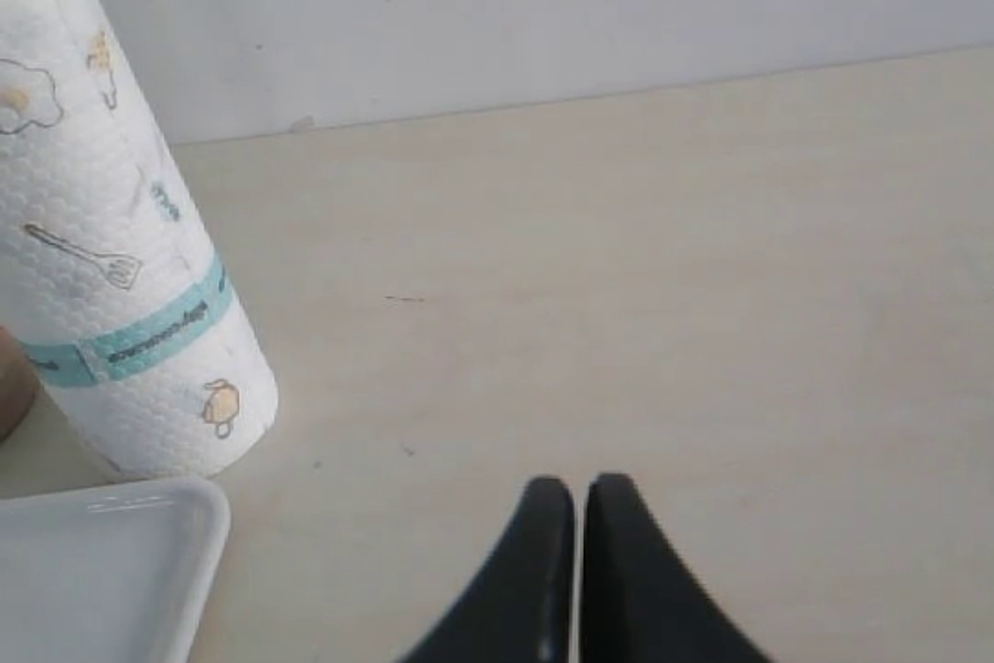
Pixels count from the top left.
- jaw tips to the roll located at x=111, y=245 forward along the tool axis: 21.7 centimetres
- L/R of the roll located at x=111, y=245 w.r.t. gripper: Left
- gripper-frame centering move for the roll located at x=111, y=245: Left by 16.9 centimetres / down by 2.6 centimetres
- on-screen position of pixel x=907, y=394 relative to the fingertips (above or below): Above
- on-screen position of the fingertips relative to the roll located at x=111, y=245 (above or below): Below
